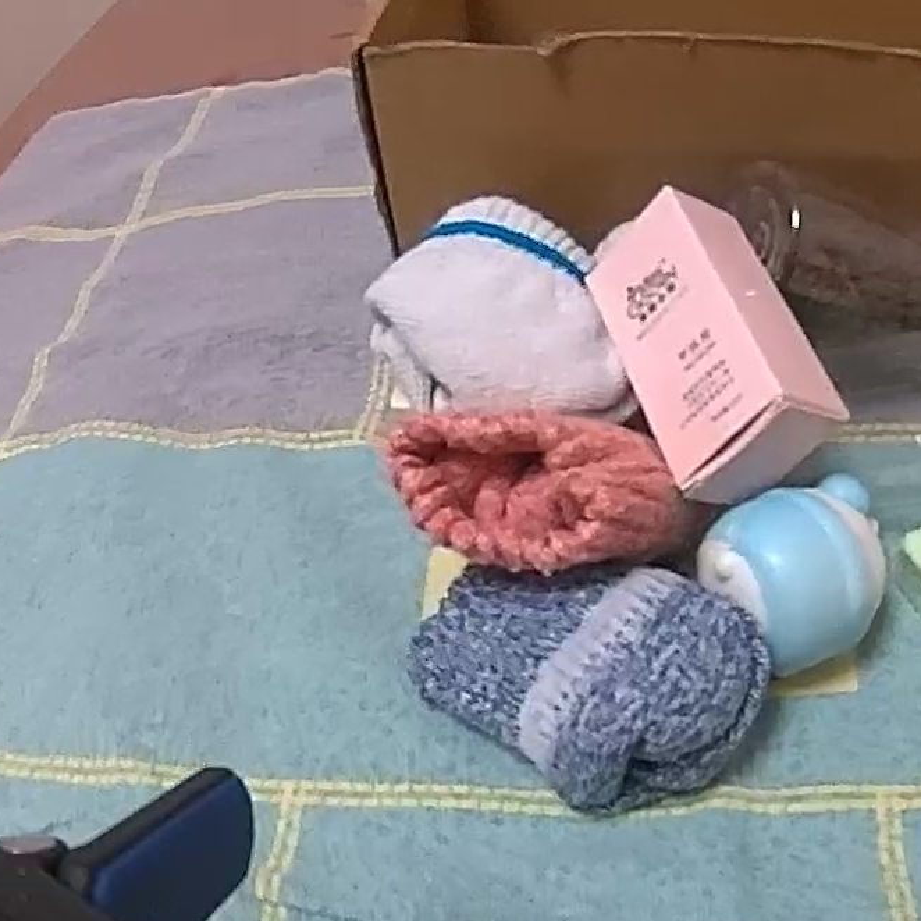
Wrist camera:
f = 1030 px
Prompt: Compared with panning right, does panning the camera left carry less or more chance of the pale blue toy blocking the middle of the view?
Response: less

Prompt: Suppose the image were accidentally flipped top-to-bottom. On which side of centre would the pale blue toy then be, right or left?
Response: right

